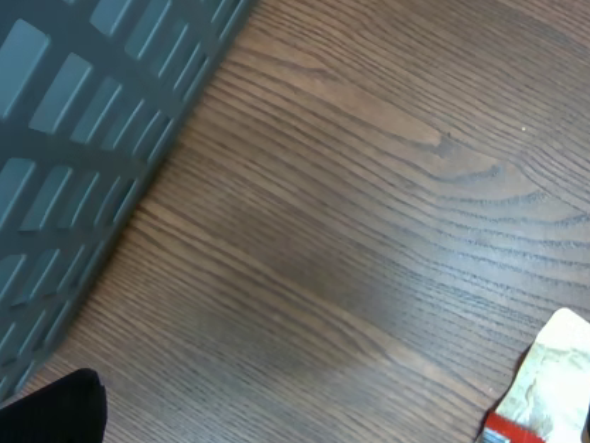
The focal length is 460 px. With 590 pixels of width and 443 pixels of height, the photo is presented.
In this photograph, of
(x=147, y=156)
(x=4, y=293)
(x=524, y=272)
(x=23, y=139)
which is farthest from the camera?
(x=524, y=272)

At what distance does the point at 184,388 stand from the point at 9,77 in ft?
0.701

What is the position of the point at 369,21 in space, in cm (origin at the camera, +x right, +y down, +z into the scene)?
(4.7, -12.3, 28.2)

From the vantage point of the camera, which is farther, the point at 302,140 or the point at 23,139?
the point at 302,140

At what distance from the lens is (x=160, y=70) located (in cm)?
20.0

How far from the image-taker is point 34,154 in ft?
0.506

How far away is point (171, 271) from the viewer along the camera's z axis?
0.292 m

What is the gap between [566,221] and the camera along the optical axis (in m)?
0.263

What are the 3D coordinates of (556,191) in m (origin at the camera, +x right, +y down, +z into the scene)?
(0.159, -0.018, 0.265)

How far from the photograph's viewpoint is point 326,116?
0.283 meters

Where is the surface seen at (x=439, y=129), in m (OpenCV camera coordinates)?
(0.088, -0.056, 0.275)

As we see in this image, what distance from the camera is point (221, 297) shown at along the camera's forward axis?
0.287 metres

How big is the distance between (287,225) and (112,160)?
111 mm

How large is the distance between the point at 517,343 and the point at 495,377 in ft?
0.080

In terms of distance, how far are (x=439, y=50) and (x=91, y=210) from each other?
0.214 metres

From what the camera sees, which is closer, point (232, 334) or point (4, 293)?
point (4, 293)

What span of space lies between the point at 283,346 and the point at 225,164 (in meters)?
0.117

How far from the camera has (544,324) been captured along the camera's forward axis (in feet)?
0.862

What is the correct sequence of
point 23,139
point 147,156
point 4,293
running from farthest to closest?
point 147,156 → point 4,293 → point 23,139

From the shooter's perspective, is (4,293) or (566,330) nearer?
(4,293)

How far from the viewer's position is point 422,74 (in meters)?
0.277

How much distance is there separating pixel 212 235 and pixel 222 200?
2.3 centimetres

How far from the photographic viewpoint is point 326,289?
28.0 centimetres
